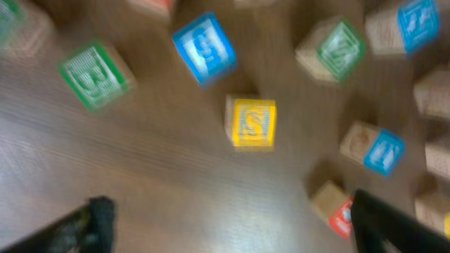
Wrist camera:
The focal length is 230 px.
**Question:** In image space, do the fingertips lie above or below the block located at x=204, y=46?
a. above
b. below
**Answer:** b

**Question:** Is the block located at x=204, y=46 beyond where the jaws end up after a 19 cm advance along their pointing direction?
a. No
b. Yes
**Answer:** a

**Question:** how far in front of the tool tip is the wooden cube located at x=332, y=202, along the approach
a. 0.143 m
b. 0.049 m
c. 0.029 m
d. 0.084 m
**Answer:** d

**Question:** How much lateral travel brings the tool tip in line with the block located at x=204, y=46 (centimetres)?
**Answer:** 1.3 cm left

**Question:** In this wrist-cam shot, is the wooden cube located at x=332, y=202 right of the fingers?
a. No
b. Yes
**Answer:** b

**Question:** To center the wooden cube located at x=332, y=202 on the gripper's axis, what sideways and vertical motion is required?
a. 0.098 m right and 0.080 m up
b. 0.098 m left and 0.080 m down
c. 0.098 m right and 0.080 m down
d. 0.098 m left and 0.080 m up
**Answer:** c

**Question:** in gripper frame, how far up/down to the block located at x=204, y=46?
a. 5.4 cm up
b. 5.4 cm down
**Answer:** a

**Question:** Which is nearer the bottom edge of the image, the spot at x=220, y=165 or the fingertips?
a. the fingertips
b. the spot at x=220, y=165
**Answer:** a

